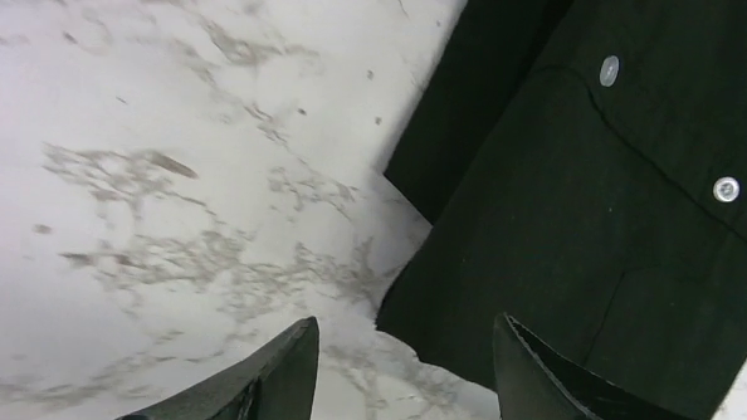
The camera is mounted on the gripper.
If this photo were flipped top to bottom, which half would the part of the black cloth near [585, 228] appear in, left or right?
right
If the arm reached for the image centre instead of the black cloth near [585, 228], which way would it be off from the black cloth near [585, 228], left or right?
left
